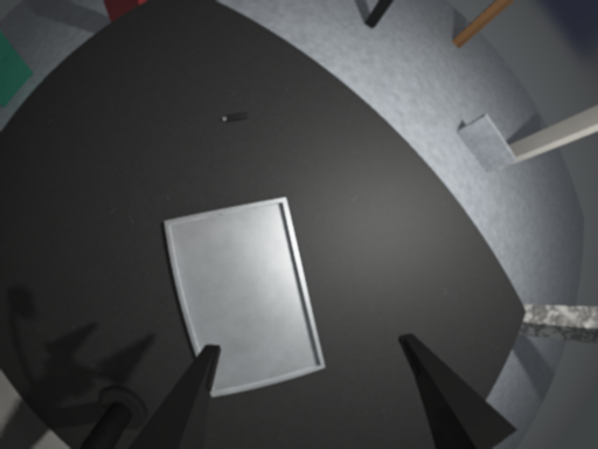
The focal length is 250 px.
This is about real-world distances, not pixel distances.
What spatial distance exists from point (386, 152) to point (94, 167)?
56.3cm

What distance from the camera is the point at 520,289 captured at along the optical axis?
1.479 meters

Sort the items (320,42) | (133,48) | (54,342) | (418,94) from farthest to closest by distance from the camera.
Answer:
(418,94) > (320,42) > (133,48) > (54,342)

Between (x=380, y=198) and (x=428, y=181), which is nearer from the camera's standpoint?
(x=380, y=198)

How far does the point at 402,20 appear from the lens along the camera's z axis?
1589 millimetres

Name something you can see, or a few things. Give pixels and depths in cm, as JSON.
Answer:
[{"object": "tray", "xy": [245, 294], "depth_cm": 36.2}]

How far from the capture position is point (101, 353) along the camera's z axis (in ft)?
0.928

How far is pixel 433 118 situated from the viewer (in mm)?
1412

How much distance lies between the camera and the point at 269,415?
33.9cm

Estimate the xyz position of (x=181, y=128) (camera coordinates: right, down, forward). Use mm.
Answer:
(-204, -168, 374)

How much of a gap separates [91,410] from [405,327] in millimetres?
647

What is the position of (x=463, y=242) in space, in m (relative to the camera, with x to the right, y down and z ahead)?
(0.390, 0.043, 0.495)

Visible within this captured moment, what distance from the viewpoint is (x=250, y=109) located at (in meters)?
0.409

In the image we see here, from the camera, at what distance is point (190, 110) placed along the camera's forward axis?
38.2 cm

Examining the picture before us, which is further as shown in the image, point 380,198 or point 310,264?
point 380,198

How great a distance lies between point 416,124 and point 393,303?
1.336 metres

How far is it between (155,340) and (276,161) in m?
0.358

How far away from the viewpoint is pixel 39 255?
27.0cm
